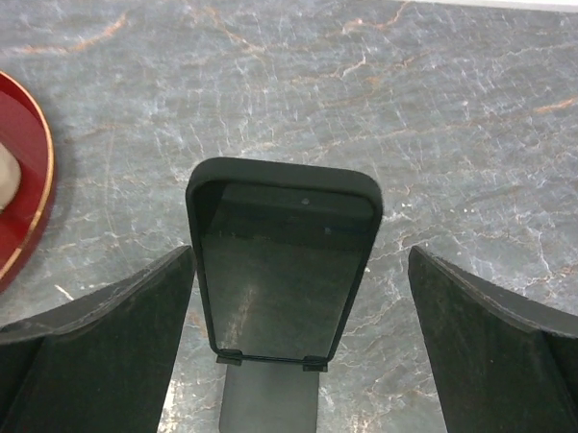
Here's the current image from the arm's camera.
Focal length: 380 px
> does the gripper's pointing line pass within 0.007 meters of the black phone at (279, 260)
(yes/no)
no
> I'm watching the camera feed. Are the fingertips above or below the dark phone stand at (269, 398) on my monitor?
above
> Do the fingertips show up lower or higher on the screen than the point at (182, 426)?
higher
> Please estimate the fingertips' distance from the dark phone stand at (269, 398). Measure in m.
0.178
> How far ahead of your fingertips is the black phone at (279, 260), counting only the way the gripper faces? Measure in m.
0.007
